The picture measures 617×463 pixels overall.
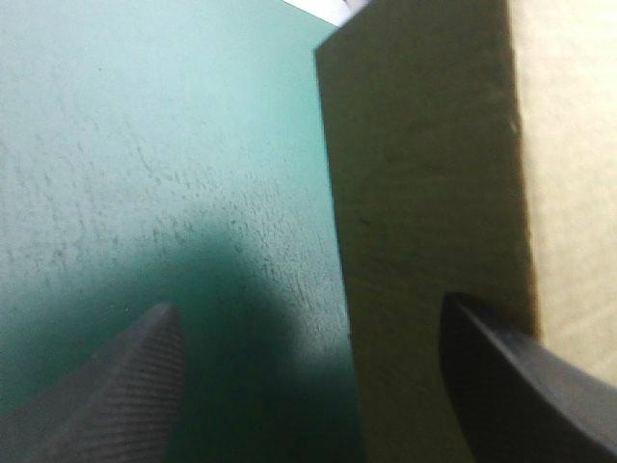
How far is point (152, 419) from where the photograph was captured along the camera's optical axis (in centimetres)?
9.9

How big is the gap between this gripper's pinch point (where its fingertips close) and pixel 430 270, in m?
0.04

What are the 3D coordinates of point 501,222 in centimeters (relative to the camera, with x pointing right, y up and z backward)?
(4.3, -0.3, -10.5)

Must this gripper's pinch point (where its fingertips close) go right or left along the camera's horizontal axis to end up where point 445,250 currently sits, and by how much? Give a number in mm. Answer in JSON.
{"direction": "right", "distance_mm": 34}

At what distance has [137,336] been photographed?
97mm

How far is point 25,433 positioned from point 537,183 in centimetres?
10.1

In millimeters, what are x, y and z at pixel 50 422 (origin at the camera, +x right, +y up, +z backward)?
(-36, -31, -69)

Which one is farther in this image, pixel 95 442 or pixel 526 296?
pixel 526 296

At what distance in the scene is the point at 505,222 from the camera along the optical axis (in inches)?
4.10

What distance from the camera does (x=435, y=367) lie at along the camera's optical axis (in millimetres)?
129

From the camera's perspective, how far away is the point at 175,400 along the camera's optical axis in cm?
11.3

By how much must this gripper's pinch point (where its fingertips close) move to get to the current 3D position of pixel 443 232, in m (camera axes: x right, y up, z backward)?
(0.033, 0.025, 0.000)

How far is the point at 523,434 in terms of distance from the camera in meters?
0.08

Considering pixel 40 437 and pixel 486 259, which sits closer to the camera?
pixel 40 437

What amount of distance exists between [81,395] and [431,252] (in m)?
0.09

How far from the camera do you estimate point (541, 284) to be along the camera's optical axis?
0.331ft

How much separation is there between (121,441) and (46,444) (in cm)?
2.3

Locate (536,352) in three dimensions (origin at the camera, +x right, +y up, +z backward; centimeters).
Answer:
(4.2, -2.6, -8.7)

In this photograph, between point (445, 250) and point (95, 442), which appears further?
point (445, 250)

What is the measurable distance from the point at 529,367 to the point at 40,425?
0.252 feet

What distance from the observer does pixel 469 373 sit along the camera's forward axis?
0.10m

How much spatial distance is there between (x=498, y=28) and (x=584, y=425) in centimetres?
7.6

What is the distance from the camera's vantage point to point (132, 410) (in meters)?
0.09
